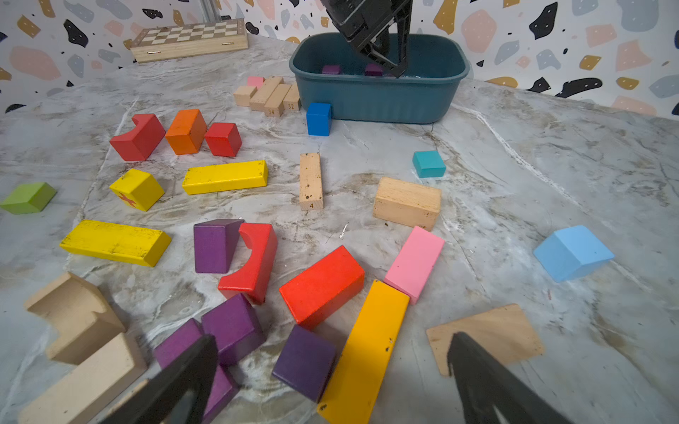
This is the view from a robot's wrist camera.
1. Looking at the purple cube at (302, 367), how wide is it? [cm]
The purple cube at (302, 367): about 3.2 cm.
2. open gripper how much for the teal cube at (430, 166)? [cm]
My estimate is 3.3 cm.
